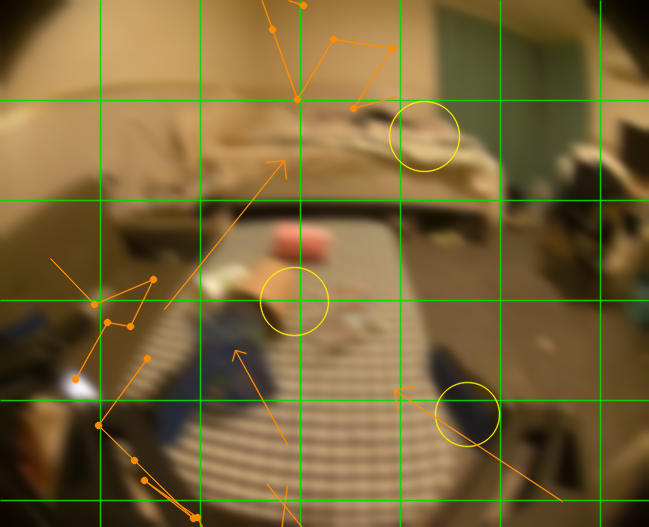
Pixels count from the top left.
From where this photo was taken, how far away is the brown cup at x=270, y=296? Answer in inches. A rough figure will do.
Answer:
11 in
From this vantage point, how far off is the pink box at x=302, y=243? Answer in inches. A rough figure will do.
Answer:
18 in
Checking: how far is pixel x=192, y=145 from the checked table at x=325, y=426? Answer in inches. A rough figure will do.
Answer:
68 in
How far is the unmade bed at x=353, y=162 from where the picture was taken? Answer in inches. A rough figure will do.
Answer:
53 in
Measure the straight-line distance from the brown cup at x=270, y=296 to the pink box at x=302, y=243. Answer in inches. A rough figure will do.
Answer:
7 in
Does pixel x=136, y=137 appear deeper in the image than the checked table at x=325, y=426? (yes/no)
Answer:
yes
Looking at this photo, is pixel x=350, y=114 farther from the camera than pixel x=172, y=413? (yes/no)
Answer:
yes
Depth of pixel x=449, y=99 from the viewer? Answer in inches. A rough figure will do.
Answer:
84 in
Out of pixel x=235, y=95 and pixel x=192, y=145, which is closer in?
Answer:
pixel x=192, y=145
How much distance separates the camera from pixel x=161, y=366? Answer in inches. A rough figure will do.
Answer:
11 in
